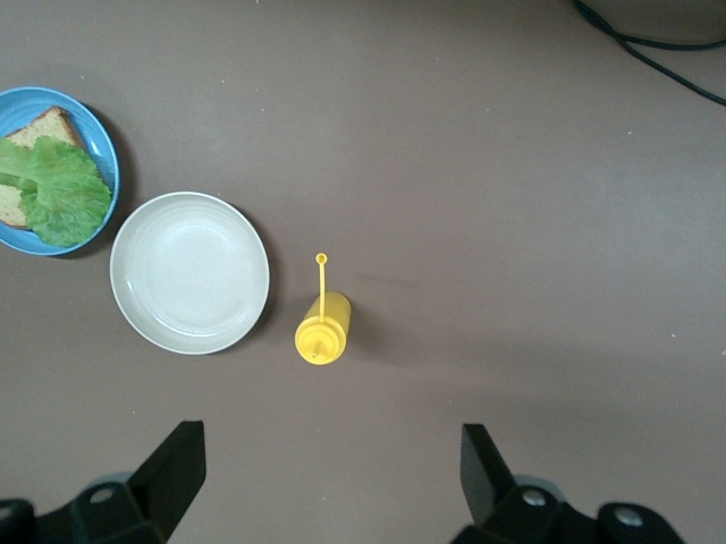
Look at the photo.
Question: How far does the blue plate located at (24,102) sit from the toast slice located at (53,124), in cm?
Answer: 5.0 cm

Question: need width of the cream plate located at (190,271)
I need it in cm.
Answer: 19.6 cm

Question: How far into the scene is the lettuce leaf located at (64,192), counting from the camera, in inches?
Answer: 20.1 in

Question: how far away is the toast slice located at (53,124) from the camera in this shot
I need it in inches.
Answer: 20.4 in

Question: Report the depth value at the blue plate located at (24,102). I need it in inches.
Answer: 20.7 in

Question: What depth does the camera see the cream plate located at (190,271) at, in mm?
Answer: 548 mm

